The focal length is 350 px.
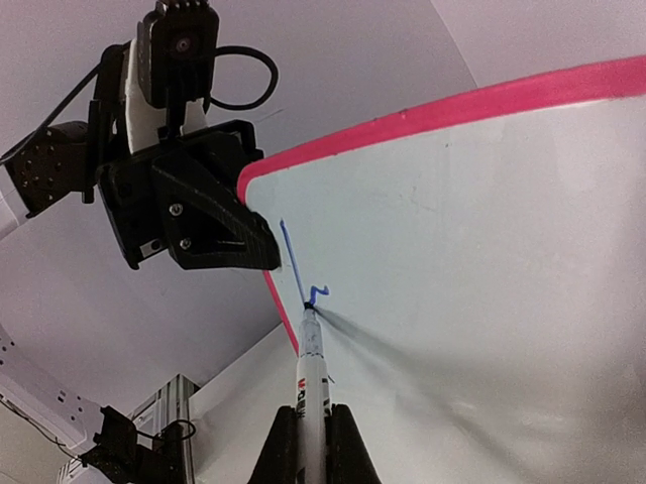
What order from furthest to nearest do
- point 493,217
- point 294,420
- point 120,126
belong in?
point 120,126 > point 294,420 > point 493,217

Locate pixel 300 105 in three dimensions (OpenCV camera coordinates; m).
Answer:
(-0.022, -0.201, 0.481)

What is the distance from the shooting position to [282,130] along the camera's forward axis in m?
0.485

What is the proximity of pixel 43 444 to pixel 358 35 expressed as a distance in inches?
43.98

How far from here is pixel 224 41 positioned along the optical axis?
416mm

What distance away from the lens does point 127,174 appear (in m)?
0.156

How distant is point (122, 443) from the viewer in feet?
1.162

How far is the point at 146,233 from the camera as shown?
18.6cm

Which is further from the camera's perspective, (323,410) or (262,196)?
(262,196)

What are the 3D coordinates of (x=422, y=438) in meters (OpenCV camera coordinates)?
(0.043, 0.078, 0.120)

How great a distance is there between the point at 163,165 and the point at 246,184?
51 millimetres

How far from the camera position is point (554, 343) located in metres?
0.059

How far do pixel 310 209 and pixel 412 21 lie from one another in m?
0.539

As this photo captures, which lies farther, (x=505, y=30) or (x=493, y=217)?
(x=505, y=30)

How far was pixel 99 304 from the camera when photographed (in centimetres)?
47.9

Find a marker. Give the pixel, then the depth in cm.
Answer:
(311, 374), 10.2 cm

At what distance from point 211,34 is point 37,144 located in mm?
164

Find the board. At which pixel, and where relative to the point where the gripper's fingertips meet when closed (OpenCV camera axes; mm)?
(485, 262), offset (33, -47, -27)

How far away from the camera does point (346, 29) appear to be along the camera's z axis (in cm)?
45.9
